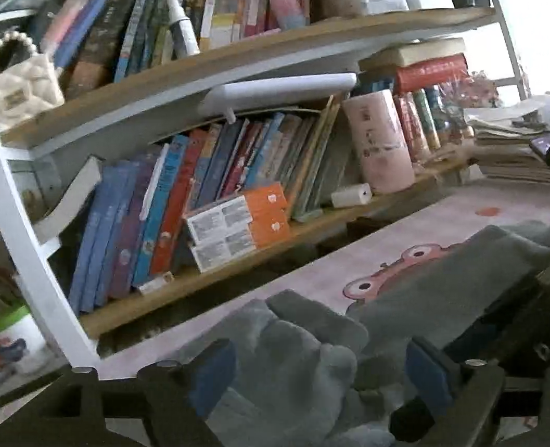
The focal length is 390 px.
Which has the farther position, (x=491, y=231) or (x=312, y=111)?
(x=312, y=111)

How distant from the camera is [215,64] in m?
0.54

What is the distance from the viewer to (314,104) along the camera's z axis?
2.065 ft

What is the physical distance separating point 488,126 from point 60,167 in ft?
2.63

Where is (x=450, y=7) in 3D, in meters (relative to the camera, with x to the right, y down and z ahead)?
(0.313, -0.415, 0.597)

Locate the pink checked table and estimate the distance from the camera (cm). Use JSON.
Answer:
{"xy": [487, 214], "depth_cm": 49.5}

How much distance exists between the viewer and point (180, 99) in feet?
2.10

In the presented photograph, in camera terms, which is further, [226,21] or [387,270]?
[226,21]

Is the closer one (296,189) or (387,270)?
(387,270)

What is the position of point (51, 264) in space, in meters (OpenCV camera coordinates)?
(-0.344, 0.055, 0.524)

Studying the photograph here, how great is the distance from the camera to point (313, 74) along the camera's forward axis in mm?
733

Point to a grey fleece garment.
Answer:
(305, 360)

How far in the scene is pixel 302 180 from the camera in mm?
634

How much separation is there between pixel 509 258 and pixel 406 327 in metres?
0.11

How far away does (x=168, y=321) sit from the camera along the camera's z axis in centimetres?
56.6

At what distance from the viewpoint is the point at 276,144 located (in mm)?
620

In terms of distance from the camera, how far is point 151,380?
3.46 inches

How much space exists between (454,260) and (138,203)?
17.51 inches

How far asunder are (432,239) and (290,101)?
0.30 meters
